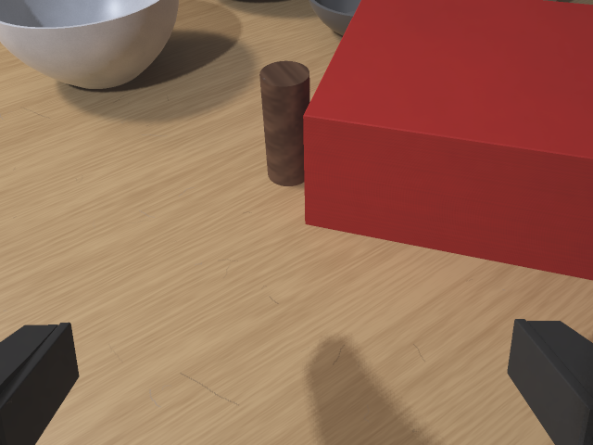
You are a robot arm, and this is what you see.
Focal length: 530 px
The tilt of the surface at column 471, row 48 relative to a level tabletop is 0 degrees.
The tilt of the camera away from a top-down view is 45 degrees.
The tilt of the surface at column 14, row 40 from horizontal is 81 degrees.
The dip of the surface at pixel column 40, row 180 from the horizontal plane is 0 degrees.
